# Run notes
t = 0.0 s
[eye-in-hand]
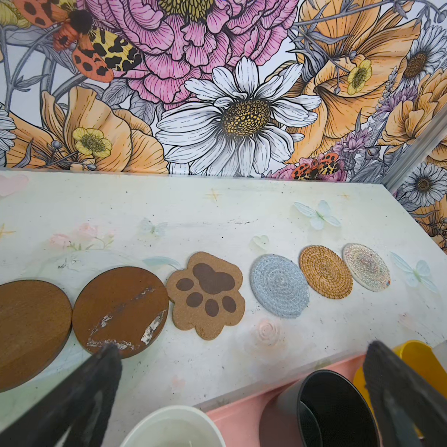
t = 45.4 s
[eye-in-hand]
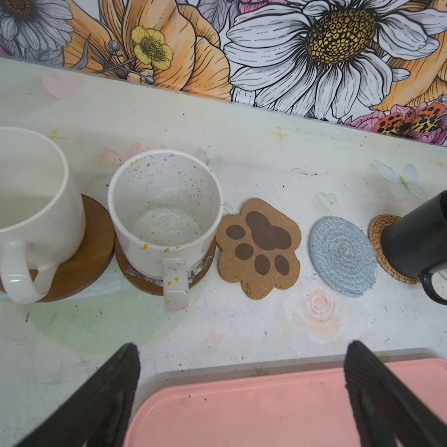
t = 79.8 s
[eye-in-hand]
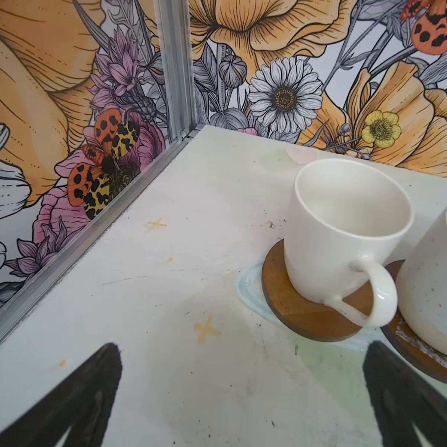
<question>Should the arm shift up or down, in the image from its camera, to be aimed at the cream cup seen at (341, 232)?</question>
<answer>up</answer>
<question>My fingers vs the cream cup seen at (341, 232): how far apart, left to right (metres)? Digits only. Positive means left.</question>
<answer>-0.059</answer>
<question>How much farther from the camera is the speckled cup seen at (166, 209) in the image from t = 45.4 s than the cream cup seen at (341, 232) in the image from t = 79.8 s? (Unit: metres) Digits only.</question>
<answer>0.138</answer>
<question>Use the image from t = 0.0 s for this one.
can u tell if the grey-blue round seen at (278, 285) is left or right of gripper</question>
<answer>right</answer>
